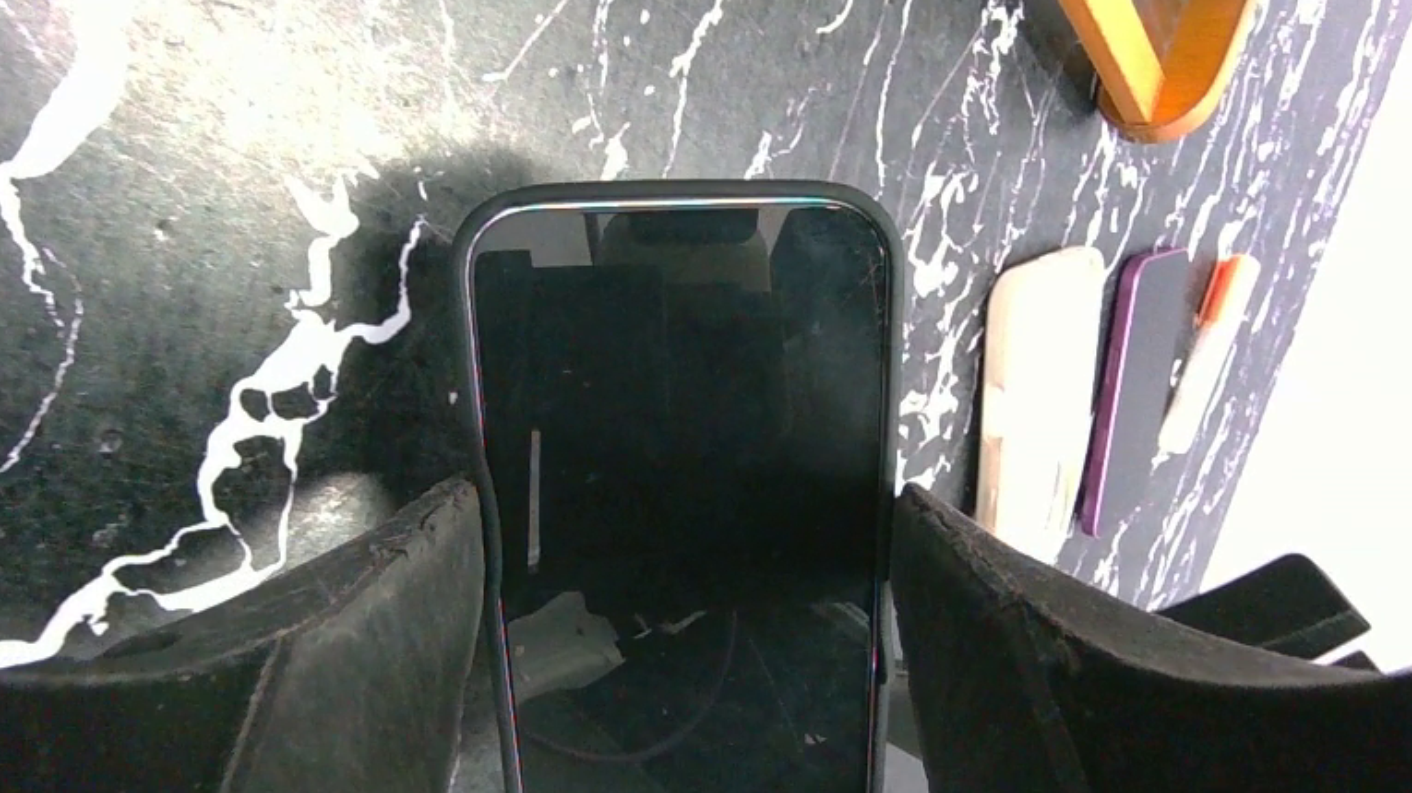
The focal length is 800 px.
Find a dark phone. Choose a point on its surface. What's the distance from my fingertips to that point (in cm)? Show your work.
Where the fingertips would meet: pixel (688, 497), depth ≈ 14.9 cm
Dark phone: pixel (1154, 316), depth ≈ 40.1 cm
Ahead = object depth - fingertip depth = 40.1 - 14.9 = 25.2 cm
Right of the fingertips ≈ 23.1 cm
Down from the fingertips ≈ -6.1 cm
Distance = √(ahead² + right² + down²) = √(25.2² + 23.1² + (-6.1)²) = 34.7 cm
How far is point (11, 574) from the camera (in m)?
0.123
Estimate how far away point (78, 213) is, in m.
0.117
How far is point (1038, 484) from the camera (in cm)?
36.2
